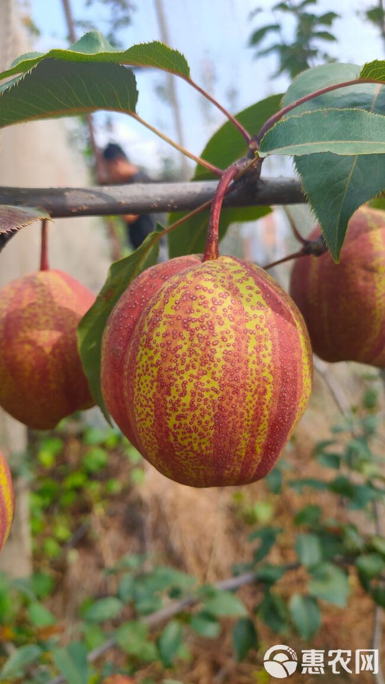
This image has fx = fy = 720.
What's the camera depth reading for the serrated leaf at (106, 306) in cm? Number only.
29.7
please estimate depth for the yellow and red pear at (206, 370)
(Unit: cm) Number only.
23.0
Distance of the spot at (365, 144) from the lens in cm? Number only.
23.3
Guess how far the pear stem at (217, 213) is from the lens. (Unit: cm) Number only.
25.7
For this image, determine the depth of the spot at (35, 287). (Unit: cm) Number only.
33.1
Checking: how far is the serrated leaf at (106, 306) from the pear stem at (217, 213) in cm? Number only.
6.7
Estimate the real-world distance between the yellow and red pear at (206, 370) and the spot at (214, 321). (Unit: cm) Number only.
1.6
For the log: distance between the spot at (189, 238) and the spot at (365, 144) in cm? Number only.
13.5
